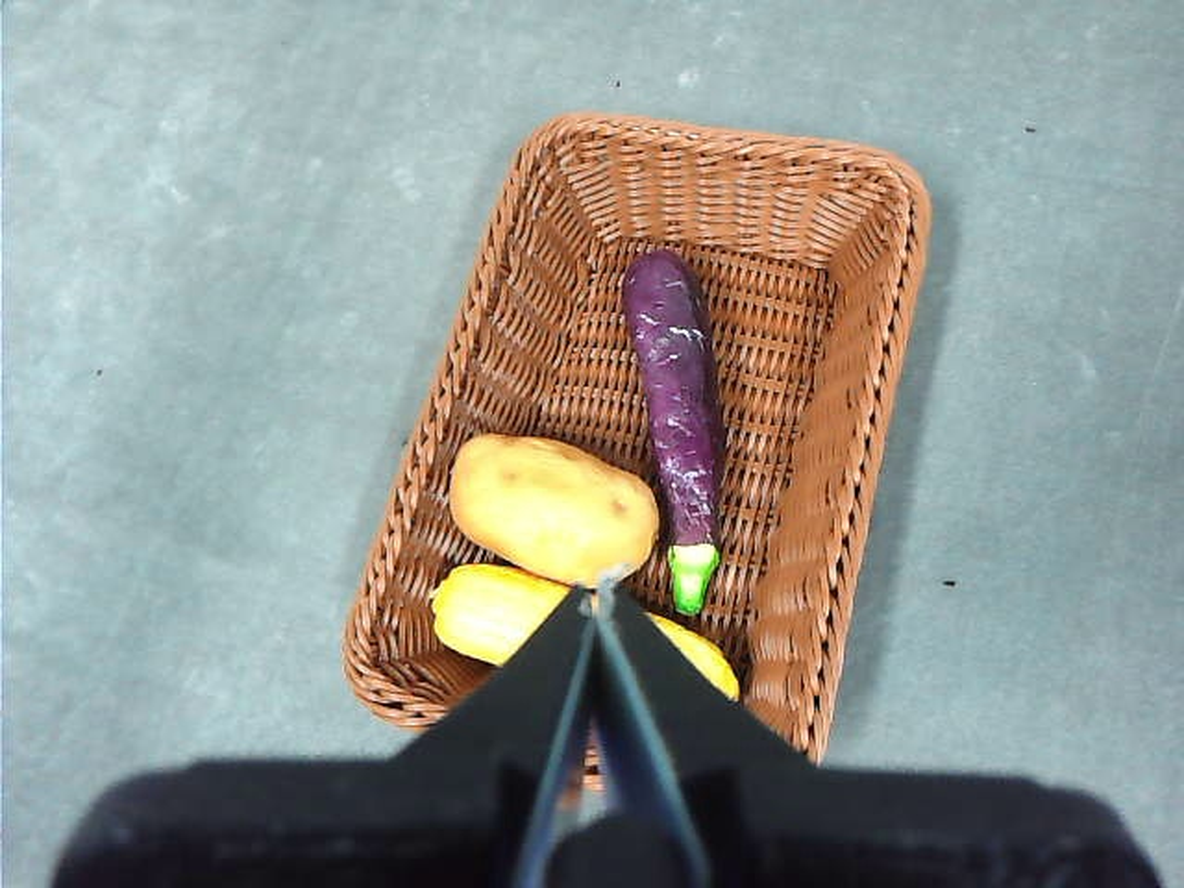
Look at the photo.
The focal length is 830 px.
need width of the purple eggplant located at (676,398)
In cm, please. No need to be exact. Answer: 3 cm
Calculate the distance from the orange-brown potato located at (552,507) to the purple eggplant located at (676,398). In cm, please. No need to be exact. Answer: 8 cm
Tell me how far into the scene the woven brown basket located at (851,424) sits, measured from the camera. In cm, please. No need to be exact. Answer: 35 cm
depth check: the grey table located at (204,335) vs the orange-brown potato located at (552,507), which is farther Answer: the grey table
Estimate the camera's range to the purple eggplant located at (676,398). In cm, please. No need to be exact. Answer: 37 cm
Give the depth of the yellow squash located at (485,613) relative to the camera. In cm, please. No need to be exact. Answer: 35 cm
